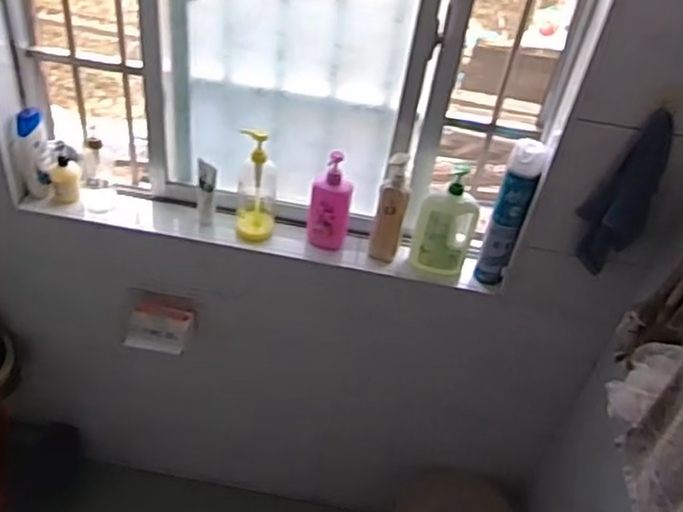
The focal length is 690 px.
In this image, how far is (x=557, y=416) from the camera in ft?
5.455

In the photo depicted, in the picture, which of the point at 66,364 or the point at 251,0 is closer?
the point at 251,0

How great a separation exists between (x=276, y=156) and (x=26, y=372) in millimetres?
978

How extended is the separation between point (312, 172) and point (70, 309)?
0.809m

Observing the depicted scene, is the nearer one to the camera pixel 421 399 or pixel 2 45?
pixel 2 45

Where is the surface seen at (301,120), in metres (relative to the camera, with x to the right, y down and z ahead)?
(-0.089, -0.301, 1.517)

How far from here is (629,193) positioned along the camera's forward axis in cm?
130.9

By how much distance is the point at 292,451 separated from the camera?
199.7 centimetres

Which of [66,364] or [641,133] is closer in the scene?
[641,133]

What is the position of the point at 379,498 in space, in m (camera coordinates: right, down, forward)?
(0.107, 0.686, 1.945)

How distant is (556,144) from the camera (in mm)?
1315

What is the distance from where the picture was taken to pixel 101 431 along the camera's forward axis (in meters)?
2.017

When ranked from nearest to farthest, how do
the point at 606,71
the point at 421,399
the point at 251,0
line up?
the point at 606,71 → the point at 251,0 → the point at 421,399

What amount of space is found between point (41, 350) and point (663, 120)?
1641 mm

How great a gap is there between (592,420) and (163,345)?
1.009 m

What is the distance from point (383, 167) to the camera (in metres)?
1.536

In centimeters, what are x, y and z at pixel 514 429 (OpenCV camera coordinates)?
(43.8, 44.0, 175.1)

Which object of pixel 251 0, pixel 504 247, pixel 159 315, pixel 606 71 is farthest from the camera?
pixel 159 315

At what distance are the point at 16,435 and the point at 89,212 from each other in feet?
2.547

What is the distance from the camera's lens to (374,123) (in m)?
1.504

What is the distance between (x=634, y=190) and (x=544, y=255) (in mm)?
232

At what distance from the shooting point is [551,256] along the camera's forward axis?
1.452 m

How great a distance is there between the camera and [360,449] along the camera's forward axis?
1947 mm
